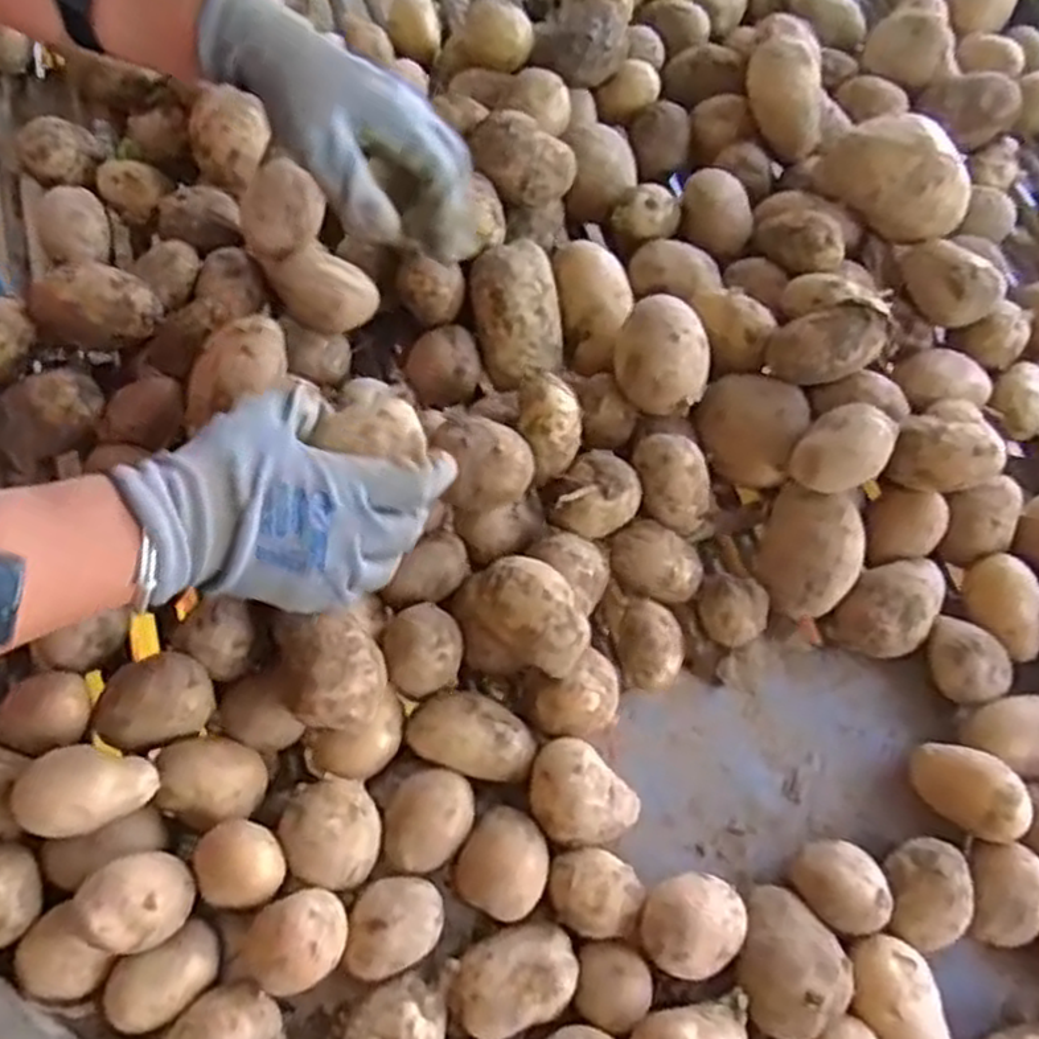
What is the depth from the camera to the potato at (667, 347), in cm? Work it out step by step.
Opposite edges: (661, 293), (661, 416)
True size across the view: about 7.8 cm
Apparent size = 416 - 293 = 123 px
Focal length: about 950 px
Depth = focal length * true size / apparent size = 950 * 7.8 / 123 = 60.2 cm
